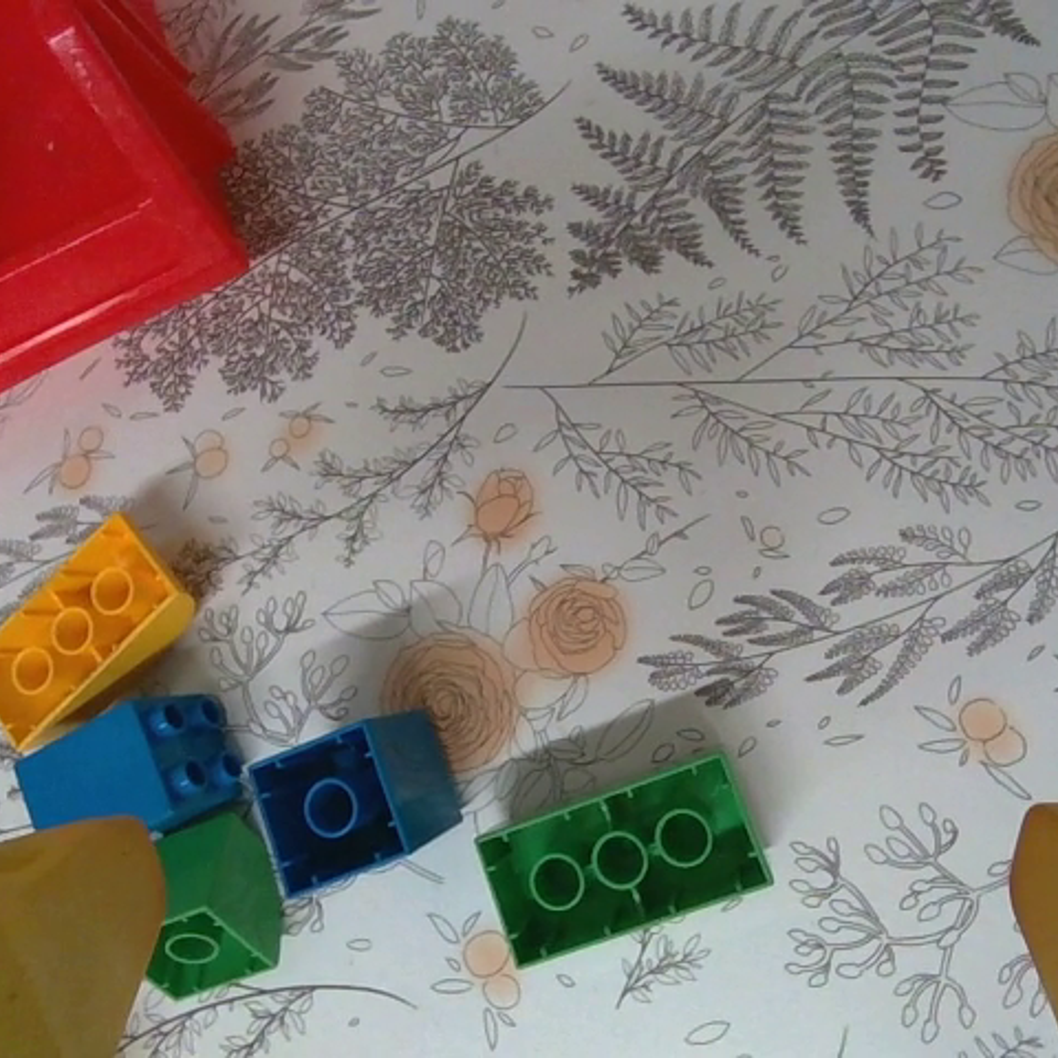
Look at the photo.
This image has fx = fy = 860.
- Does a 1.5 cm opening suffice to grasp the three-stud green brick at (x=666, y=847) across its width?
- No.
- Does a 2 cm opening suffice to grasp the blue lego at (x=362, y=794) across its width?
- No.
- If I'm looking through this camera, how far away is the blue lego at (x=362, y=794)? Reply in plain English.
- Maybe 19.6 cm.
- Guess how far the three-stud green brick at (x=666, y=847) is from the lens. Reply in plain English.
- Maybe 20.1 cm.
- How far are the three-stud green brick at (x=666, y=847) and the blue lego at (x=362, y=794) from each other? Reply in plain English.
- About 7.2 cm apart.
